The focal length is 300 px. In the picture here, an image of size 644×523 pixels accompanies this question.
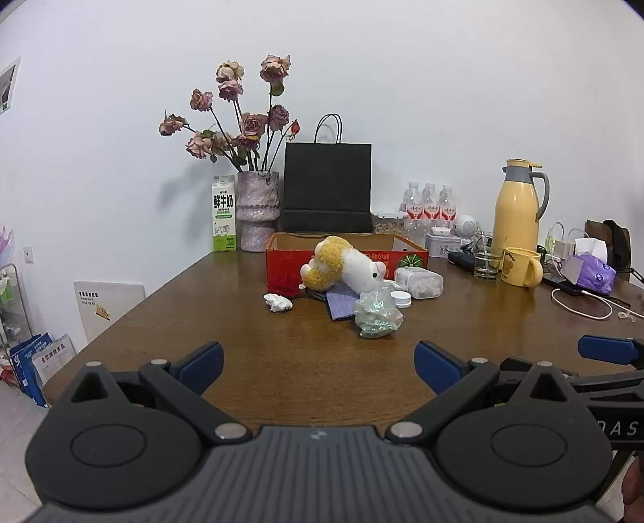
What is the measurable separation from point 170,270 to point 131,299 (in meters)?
0.238

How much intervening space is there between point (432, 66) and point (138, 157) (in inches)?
43.78

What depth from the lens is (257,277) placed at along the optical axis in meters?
0.646

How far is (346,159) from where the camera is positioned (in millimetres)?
824

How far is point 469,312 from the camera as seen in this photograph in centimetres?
46.5

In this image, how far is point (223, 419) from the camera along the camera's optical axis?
0.063 m

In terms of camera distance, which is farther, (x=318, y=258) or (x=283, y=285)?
(x=283, y=285)

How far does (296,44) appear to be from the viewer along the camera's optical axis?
81.4 cm

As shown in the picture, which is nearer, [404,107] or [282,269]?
[282,269]

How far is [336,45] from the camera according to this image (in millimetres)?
815

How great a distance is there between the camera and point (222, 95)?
63.6 cm

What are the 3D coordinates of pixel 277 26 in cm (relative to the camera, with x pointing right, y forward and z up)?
(-15.1, 79.3, 85.1)

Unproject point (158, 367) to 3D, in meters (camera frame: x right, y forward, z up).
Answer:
(-0.055, 0.088, -0.033)

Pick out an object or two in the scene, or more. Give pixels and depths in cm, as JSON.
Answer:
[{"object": "table", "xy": [281, 362], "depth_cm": 33.2}]

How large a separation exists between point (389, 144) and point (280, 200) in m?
0.401

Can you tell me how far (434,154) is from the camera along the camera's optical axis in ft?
2.994

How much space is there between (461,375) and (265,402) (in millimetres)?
213

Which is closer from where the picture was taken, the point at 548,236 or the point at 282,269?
the point at 282,269
